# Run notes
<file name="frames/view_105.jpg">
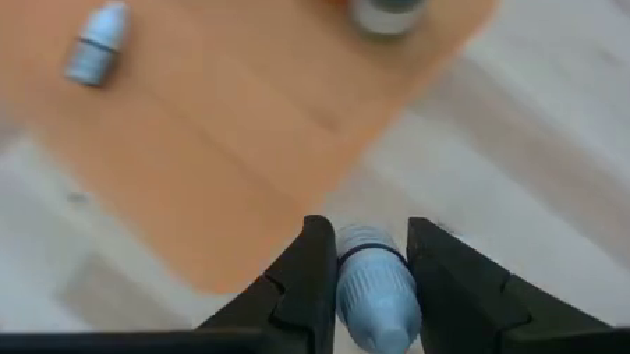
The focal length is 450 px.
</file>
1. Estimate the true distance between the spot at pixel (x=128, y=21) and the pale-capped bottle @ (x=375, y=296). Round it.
Approximately 24 cm.
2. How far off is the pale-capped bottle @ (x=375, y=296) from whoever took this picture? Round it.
Approximately 9 cm.
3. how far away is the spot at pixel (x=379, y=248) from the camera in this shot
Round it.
Approximately 10 cm.
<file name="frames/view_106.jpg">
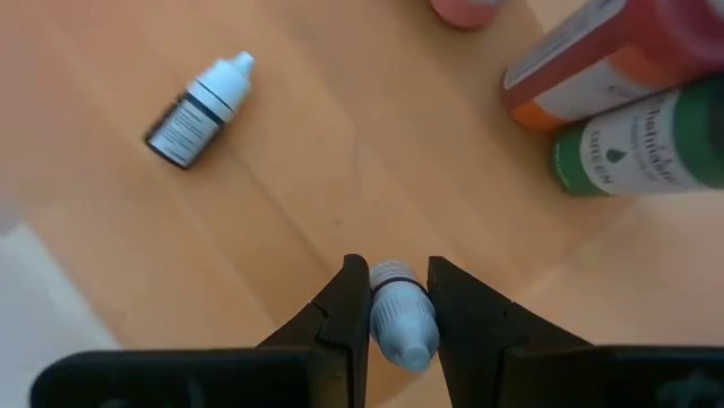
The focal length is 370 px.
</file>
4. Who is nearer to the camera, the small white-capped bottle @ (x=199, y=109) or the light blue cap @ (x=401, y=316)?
The light blue cap.
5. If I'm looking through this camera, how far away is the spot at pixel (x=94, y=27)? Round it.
Approximately 15 cm.
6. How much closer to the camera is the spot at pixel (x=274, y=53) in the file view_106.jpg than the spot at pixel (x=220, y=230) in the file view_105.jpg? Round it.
11 cm.
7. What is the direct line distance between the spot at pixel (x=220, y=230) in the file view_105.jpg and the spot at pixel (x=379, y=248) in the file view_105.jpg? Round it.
Approximately 18 cm.
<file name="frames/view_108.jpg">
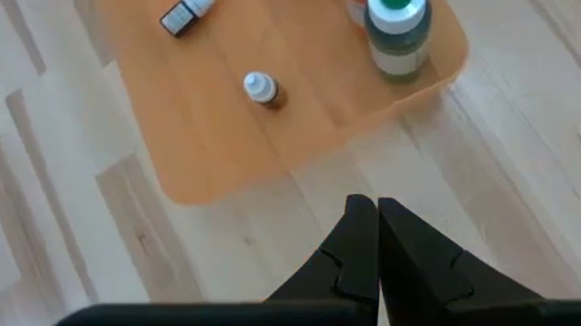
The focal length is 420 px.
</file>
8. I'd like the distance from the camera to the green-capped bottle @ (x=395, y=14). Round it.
Approximately 19 cm.
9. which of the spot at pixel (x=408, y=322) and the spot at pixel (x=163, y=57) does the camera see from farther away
The spot at pixel (x=163, y=57).
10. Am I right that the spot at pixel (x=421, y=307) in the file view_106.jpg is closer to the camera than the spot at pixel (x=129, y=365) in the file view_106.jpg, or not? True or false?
False.
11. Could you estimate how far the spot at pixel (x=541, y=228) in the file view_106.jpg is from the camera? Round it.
Approximately 16 cm.
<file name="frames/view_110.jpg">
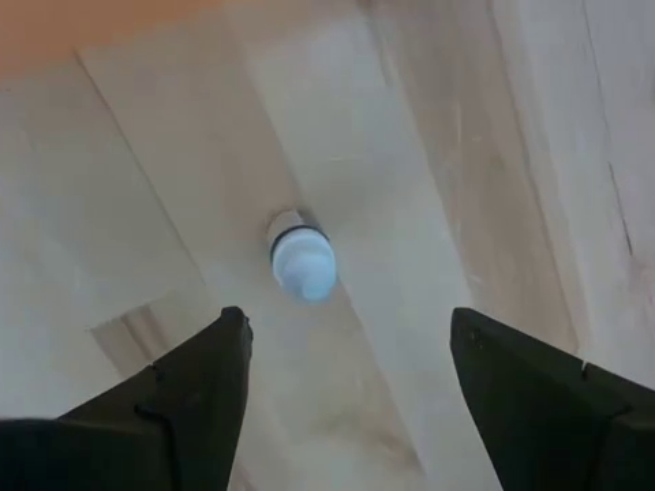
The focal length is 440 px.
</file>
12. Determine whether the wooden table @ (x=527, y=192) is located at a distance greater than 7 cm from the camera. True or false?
True.
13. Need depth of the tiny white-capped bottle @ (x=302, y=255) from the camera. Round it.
Approximately 13 cm.
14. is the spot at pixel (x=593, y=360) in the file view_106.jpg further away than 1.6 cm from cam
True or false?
True.
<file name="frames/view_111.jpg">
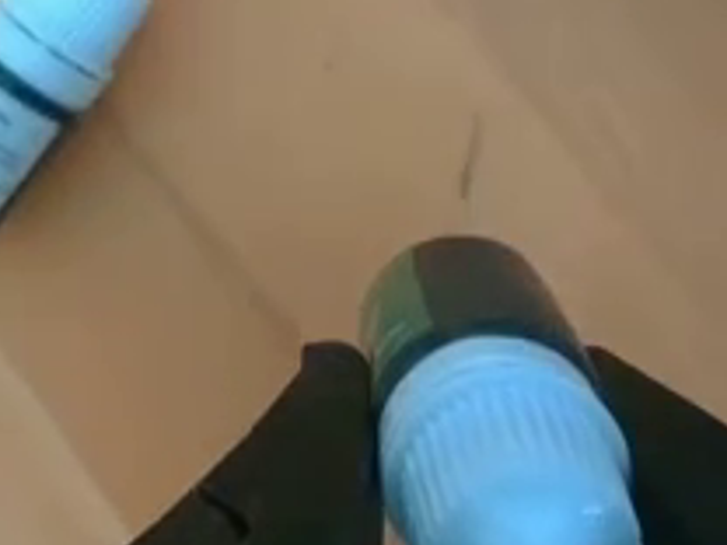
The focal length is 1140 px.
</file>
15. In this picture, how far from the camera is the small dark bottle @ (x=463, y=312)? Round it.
Approximately 9 cm.
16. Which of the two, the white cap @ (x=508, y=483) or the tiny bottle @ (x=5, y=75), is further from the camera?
The tiny bottle.
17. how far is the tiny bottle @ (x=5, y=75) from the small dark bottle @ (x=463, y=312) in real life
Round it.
Approximately 7 cm.
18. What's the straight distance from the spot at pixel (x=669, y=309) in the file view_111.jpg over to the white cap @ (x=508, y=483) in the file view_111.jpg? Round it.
Approximately 8 cm.
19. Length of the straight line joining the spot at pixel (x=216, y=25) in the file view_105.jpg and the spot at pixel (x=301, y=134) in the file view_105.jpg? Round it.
Approximately 8 cm.
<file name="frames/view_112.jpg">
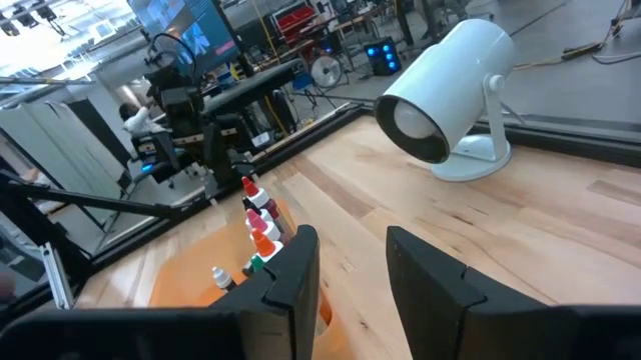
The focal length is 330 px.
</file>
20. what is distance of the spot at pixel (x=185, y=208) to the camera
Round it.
Approximately 73 cm.
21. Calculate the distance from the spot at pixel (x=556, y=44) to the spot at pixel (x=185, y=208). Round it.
Approximately 346 cm.
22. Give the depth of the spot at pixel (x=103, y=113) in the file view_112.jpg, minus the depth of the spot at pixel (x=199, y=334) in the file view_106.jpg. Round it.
454 cm.
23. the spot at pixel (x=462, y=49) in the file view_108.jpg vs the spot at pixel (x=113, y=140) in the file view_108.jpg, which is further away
The spot at pixel (x=113, y=140) in the file view_108.jpg.
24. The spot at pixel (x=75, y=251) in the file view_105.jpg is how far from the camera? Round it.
Approximately 27 cm.
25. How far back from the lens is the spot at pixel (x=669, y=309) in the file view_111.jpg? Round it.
Approximately 15 cm.
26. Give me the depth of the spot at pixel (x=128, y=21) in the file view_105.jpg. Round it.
Approximately 26 cm.
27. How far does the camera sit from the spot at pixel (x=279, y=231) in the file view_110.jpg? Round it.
Approximately 15 cm.
